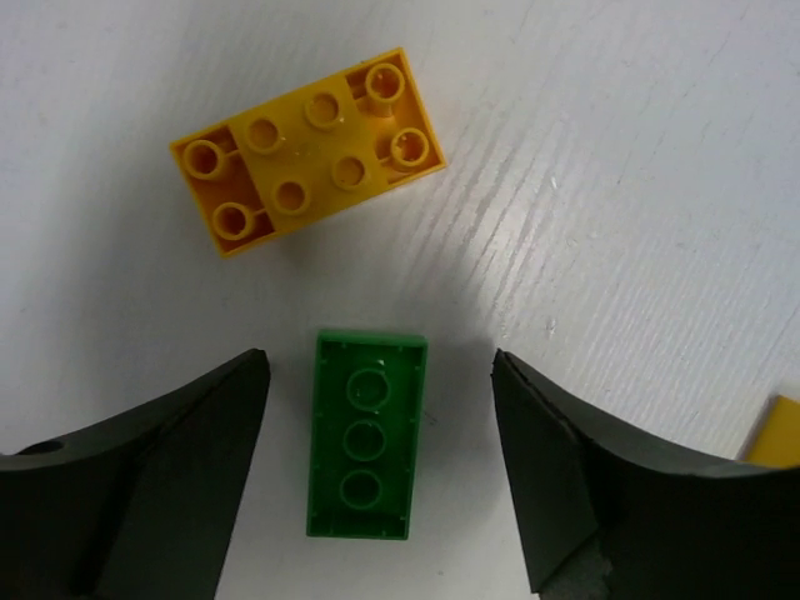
In the camera image, which one lacks the other on its right side: the orange brick at pixel (778, 433) or the green brick at pixel (365, 438)? the orange brick
To move the view from the orange brick at pixel (778, 433) over to the green brick at pixel (365, 438), should the frame pan right or left? left
